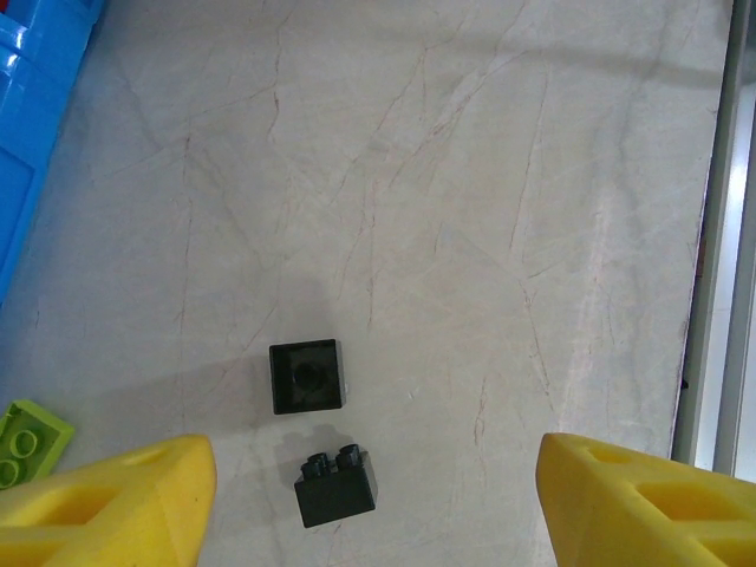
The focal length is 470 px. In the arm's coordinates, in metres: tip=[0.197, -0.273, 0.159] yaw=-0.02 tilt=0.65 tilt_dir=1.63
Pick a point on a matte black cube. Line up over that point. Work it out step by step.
Matte black cube: at (305, 369)
Going straight down, the gripper lands at: (390, 409)
Error right in the image ≈ -0.038 m
Error up in the image ≈ 0.020 m
Image right, in the arm's axes = (cos(yaw), sin(yaw)) = (cos(-0.02), sin(-0.02)) = (1.000, -0.020)
Image up, in the arm's axes = (-sin(yaw), cos(yaw)) = (0.020, 1.000)
Move = error right * image right + error up * image up = -0.038 * (1.000, -0.020) + 0.020 * (0.020, 1.000) = (-0.038, 0.021) m
New position = tip + move = (0.197, -0.273) + (-0.038, 0.021) = (0.159, -0.252) m
Distance to move = sqrt((-0.038)^2 + 0.021^2) = 0.043 m
Lined up before the move (within 0.02 m)? 0.043 >= 0.02, so no
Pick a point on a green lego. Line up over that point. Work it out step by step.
Green lego: at (36, 437)
Going straight down, the gripper lands at: (390, 409)
Error right in the image ≈ -0.173 m
Error up in the image ≈ -0.012 m
Image right, in the arm's axes = (cos(yaw), sin(yaw)) = (cos(-0.02), sin(-0.02)) = (1.000, -0.020)
Image up, in the arm's axes = (-sin(yaw), cos(yaw)) = (0.020, 1.000)
Move = error right * image right + error up * image up = -0.173 * (1.000, -0.020) + (-0.012) * (0.020, 1.000) = (-0.173, -0.009) m
New position = tip + move = (0.197, -0.273) + (-0.173, -0.009) = (0.024, -0.282) m
Distance to move = sqrt((-0.173)^2 + (-0.009)^2) = 0.173 m
Lined up before the move (within 0.02 m)? 0.173 >= 0.02, so no
